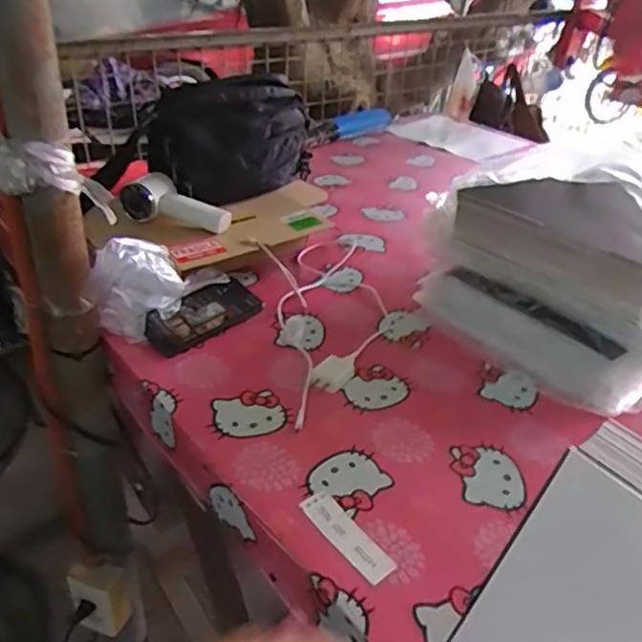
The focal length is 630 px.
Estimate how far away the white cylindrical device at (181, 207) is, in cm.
92.9
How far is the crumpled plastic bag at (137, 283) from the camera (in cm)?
79.3
